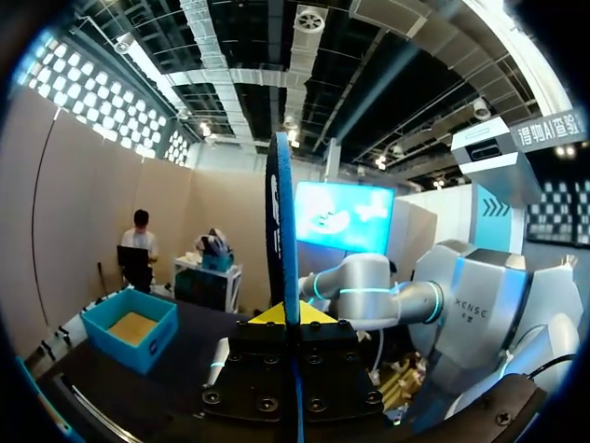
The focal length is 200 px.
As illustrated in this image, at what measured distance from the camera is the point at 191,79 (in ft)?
10.929

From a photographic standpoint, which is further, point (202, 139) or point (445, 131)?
point (202, 139)

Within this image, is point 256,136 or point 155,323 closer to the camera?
point 155,323

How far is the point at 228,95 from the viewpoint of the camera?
416.4cm

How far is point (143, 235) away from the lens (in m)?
1.822

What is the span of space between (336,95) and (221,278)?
4.976 meters

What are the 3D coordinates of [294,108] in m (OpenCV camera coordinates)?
(-0.021, -2.973, 4.596)

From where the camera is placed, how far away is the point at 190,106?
4892 millimetres

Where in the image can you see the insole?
(281,232)

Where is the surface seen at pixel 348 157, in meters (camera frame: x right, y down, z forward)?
(1.906, -2.317, 6.657)

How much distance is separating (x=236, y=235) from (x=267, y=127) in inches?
197.61

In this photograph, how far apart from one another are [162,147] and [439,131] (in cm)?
846.1

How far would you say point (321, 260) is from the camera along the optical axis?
2243mm

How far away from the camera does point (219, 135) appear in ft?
21.630

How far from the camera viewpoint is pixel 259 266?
2.472 metres

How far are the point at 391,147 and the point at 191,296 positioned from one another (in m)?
6.554

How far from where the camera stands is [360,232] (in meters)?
1.788

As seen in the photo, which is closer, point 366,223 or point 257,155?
point 366,223
